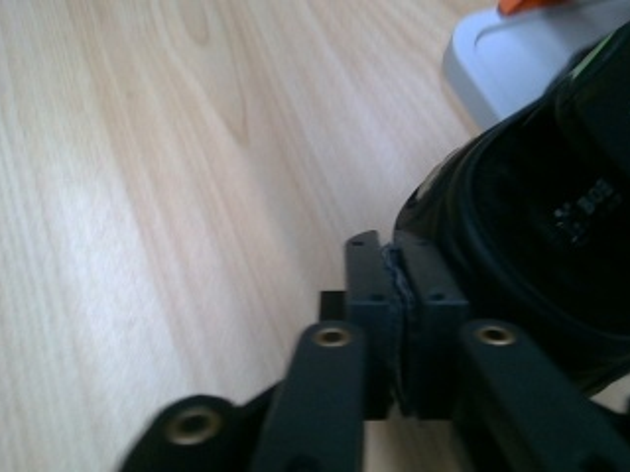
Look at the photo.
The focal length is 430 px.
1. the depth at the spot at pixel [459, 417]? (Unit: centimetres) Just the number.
6.7
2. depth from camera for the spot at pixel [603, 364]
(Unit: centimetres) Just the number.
7.6
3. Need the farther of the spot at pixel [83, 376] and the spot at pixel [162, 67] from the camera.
spot at pixel [162, 67]
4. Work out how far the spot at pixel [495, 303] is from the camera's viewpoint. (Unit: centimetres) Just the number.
7.9
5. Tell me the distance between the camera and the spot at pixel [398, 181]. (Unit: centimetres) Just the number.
15.2
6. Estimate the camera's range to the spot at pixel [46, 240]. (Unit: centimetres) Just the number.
13.8
